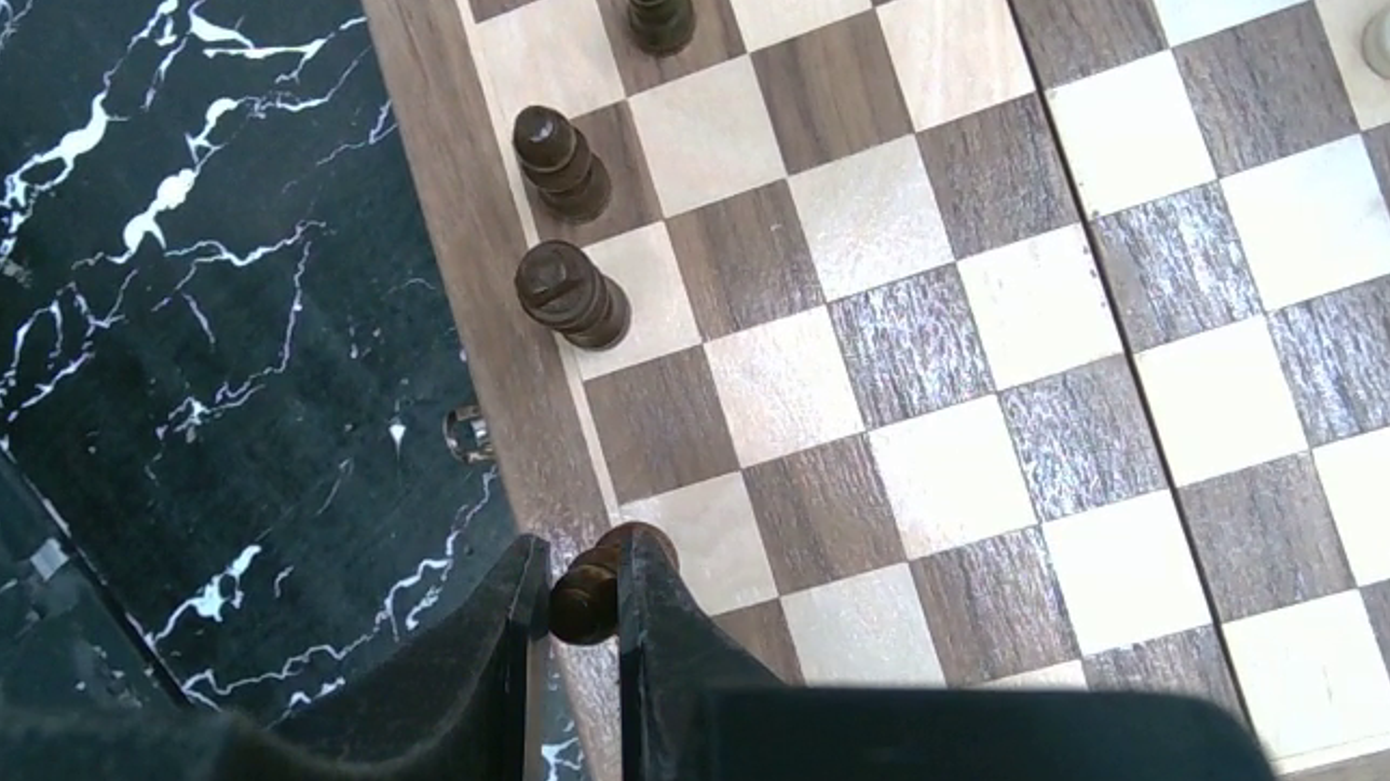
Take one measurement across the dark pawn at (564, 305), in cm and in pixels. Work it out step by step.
True size ≈ 1.4 cm
Endpoints: (546, 325), (598, 270)
Apparent size = √((598 - 546)² + (325 - 270)²) = 76 px
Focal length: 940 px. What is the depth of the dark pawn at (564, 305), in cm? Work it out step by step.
Depth = focal length × true size / apparent size = 940 × 1.4 / 76 = 17.3 cm
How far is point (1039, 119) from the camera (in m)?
0.21
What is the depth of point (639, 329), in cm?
22.0
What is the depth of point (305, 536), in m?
0.26
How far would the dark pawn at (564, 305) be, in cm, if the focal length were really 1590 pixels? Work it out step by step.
Depth = focal length × true size / apparent size = 1590 × 1.4 / 76 = 29.3 cm
